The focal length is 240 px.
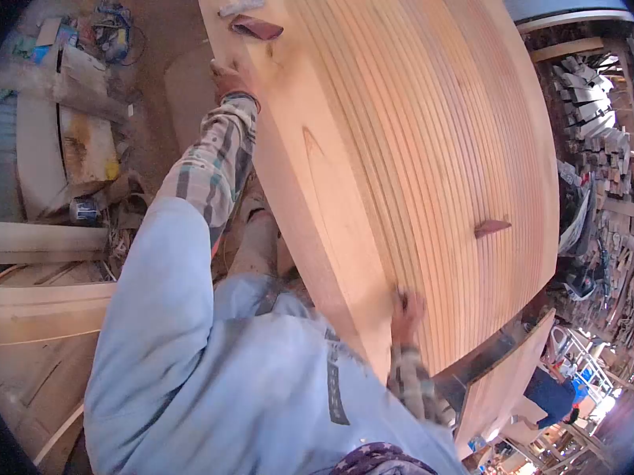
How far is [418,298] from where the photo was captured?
516mm

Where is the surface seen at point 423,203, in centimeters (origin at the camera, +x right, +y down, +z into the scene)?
(24.6, -7.8, 52.2)

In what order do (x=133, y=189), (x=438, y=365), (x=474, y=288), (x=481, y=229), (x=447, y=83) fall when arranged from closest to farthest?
(x=447, y=83)
(x=481, y=229)
(x=474, y=288)
(x=438, y=365)
(x=133, y=189)

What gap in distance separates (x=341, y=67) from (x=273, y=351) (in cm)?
50.9

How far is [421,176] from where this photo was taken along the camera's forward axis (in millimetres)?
503

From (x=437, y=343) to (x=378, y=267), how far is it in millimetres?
395

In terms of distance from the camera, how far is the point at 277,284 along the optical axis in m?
0.555

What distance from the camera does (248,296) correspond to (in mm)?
480

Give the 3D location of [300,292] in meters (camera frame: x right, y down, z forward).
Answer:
(-0.038, 0.129, 0.564)

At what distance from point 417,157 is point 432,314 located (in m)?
0.439

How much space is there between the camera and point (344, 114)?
44.0 cm

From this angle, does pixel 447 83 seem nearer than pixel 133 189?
Yes

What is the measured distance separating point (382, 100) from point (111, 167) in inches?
49.35

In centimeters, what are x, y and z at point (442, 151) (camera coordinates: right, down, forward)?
(30.0, -20.6, 50.0)

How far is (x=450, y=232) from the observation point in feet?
1.835

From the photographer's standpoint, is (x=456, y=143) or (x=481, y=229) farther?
(x=481, y=229)

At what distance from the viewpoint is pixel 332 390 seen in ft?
0.832

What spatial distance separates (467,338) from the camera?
27.50 inches

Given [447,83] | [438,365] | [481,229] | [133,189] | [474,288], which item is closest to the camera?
[447,83]

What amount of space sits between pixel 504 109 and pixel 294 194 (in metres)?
0.694

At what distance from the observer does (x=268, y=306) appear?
0.474m

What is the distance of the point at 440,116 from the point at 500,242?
444 mm

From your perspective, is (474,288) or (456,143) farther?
(474,288)
